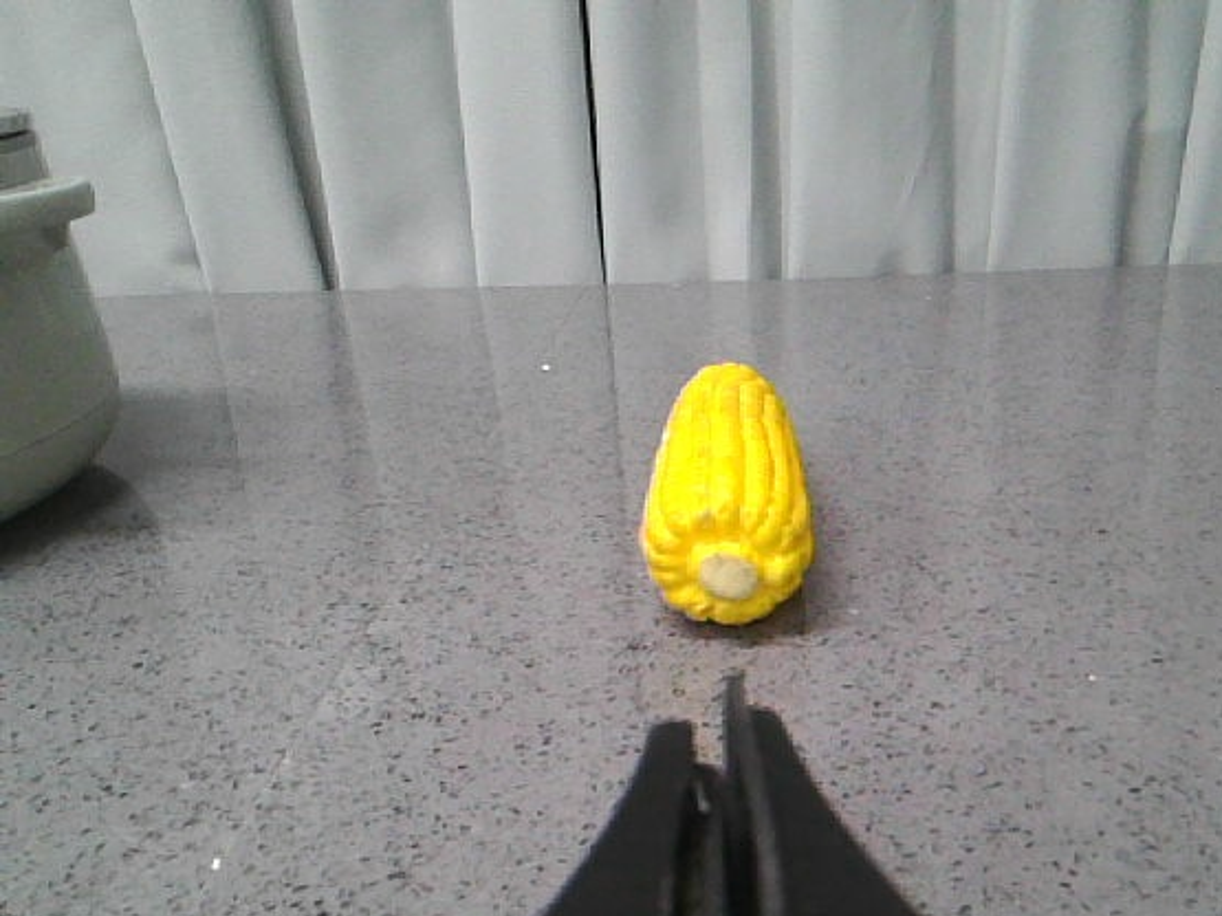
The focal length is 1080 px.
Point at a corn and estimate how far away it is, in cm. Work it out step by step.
Location: (727, 496)
Edge pixels: (648, 493), (809, 493)
Size in the image = 809 - 648 = 161 px
True size ≈ 4.9 cm
Depth = focal length * true size / size in the image = 1080 * 4.9 / 161 = 32.9 cm
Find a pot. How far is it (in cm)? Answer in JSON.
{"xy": [45, 331], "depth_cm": 39.0}
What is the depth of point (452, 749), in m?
0.277
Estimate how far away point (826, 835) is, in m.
0.087
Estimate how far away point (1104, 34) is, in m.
0.684
